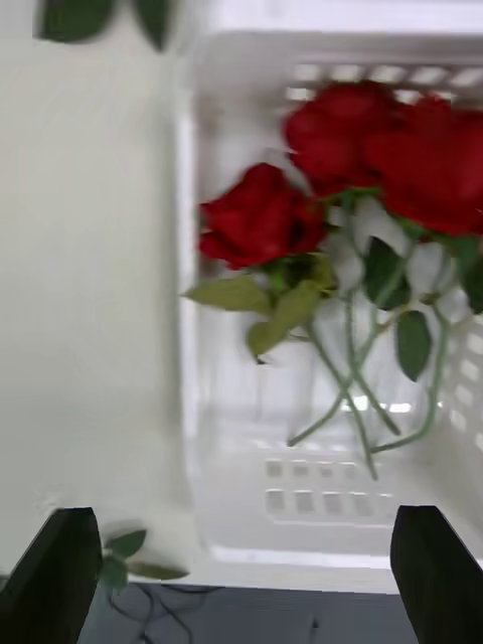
(1) If the wrist rolled 180 degrees so the camera is upside down, would the leaf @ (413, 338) show up to the left or right of the red flower @ (264, 215)?
Solution: left
(2) After rotating the photo 90 degrees clockwise, is the red flower @ (264, 215) lower or higher than the leaf?
Solution: higher
(3) Compared with the red flower @ (264, 215), does the leaf have more room between it and the photo's top edge?
Solution: yes
